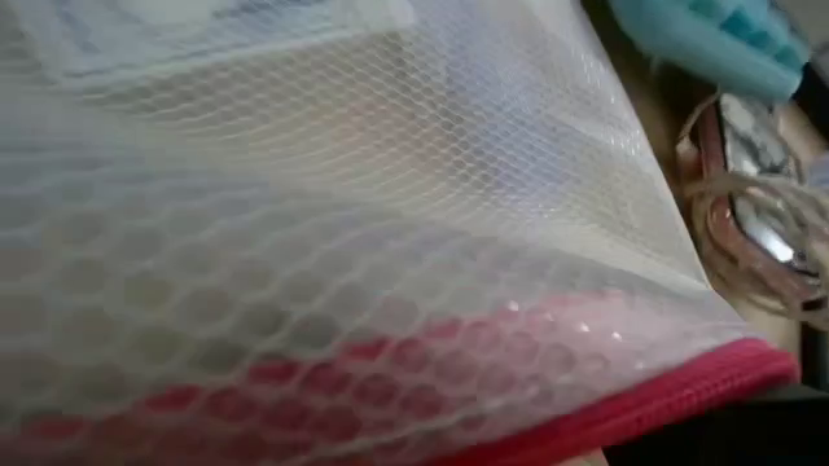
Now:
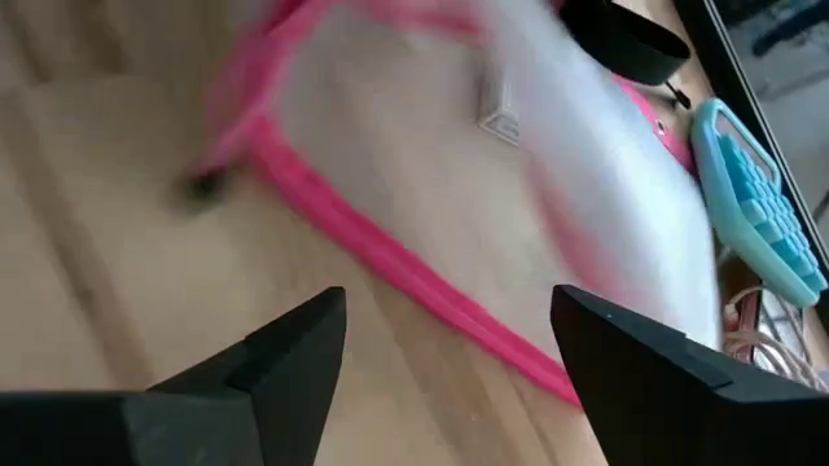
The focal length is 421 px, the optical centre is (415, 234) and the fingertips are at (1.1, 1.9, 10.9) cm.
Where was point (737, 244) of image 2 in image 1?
[670, 46]
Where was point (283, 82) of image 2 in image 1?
out of view
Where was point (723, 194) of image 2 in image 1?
out of view
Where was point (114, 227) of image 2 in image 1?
out of view
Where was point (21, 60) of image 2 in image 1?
out of view
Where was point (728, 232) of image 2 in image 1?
[654, 35]
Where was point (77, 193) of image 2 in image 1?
out of view
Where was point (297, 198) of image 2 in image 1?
out of view
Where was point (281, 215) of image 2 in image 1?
out of view
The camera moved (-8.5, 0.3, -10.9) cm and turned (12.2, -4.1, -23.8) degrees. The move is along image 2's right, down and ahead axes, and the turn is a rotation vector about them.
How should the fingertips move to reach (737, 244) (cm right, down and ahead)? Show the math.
Match in image 1: (670, 46)
Lens distortion: small
Without the rotation = (670, 46) rotated by (-12.2, 4.1, 23.8) degrees = (738, 259)
Disparity in y = 259 - 244 = 15 px
Pixels from centre = 259 - 234 = 25 px
Depth = (focal length * move down - pixels from centre * move ahead) / disparity = (421 * 0.3 - 25 * (-10.9)) / 15 = (126.3 - (-272.5)) / 15 = 398.8 / 15 = 26.6 cm
Right of the camera: about 20.7 cm
Down from the camera: about 0.6 cm
From the fingertips = (right, down, depth) - fingertips = (20.7, 0.6, 26.6) - (1.1, 1.9, 10.9) = (19.6, -1.3, 15.7) cm
If I closed now, would that point be between the fingertips? no
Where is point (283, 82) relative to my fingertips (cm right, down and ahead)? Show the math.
Match in image 1: out of view, so can't triangulate
Depth by eye: about 17.0 cm
Right of the camera = (x - centre x) * depth / focal length = (283 - 415) * 17.0 / 421 = -5.3 cm
Down from the camera = (y - centre y) * depth / focal length = (82 - 234) * 17.0 / 421 = -6.1 cm
From the fingertips = (right, down, depth) - fingertips = (-5.3, -6.1, 17.0) - (1.1, 1.9, 10.9) = (-6.4, -8.0, 6.1) cm
If I closed now, would that point be between the fingertips? no
